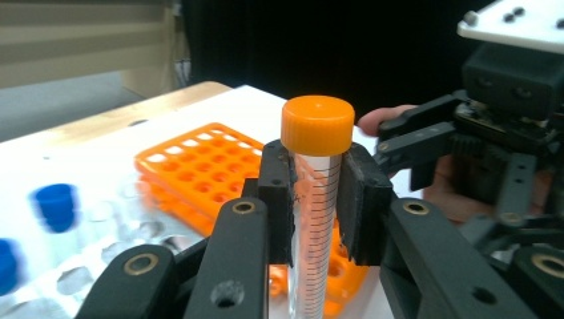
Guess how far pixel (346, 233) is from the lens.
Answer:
That's 9.0 cm.
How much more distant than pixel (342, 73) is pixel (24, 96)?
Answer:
By about 67.8 cm.
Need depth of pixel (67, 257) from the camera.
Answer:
Looks like 14.6 cm.
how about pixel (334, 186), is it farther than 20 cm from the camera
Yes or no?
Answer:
No
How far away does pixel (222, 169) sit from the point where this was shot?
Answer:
It's 29.5 cm away.
